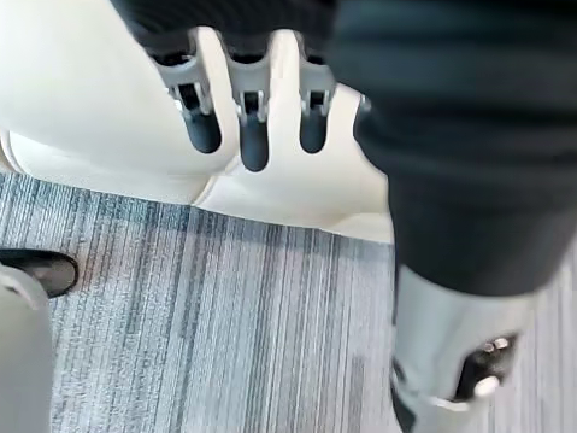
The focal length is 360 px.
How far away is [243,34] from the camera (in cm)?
7.0

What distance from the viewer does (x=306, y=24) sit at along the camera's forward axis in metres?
0.07

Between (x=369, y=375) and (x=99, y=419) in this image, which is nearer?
(x=99, y=419)

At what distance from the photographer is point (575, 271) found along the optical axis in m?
1.11

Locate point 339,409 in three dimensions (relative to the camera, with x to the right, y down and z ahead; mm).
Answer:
(96, 364, 680)

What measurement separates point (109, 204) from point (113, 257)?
81 mm

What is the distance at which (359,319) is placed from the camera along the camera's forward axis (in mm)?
727

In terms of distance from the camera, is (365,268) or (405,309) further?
(365,268)

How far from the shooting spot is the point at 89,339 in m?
0.53

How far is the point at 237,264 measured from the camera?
0.64 metres

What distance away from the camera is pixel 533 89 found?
4.6 cm

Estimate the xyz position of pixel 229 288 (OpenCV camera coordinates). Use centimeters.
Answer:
(-10.1, 12.4, 62.3)

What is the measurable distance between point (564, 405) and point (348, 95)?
1.19m

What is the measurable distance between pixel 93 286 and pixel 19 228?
0.403 feet

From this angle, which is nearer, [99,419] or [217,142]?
[217,142]

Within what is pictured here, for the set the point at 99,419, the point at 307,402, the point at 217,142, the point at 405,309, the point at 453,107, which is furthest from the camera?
the point at 307,402

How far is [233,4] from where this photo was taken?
6.4 centimetres

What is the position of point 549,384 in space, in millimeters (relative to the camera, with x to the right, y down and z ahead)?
(710, 455, 970)

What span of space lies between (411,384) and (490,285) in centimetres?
3.2

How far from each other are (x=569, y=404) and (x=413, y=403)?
50.67 inches

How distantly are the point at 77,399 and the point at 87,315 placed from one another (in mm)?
116

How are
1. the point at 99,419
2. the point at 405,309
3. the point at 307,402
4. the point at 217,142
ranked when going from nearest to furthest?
the point at 405,309 < the point at 217,142 < the point at 99,419 < the point at 307,402

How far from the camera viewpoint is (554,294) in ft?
3.41
